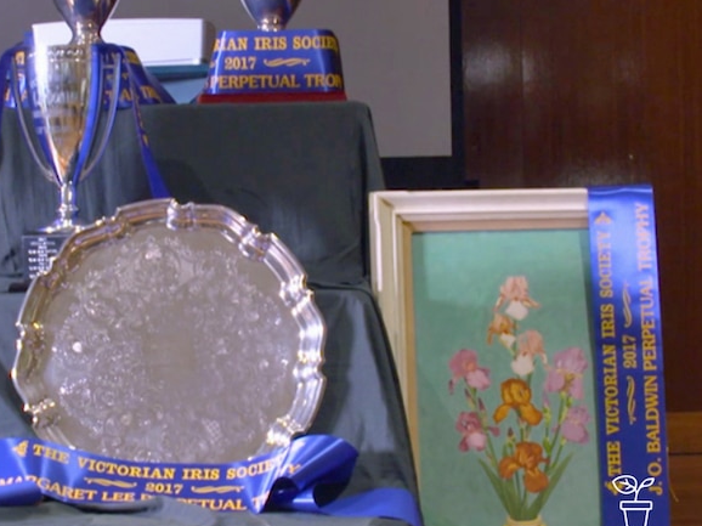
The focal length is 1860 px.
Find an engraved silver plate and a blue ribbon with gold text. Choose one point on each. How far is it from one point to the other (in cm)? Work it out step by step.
Engraved silver plate: at (171, 338), depth ≈ 198.7 cm
Blue ribbon with gold text: at (140, 482), depth ≈ 186.2 cm
Difference in the image plane ≈ 14.4 cm
Depth difference = 198.7 - 186.2 = 12.5 cm
Distance = sqrt(difference in the image plane^2 + depth difference^2) = sqrt(14.4^2 + 12.5^2) = 19.1 cm
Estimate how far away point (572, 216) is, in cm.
209.5
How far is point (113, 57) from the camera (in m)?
2.140
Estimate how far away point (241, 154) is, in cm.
215.7
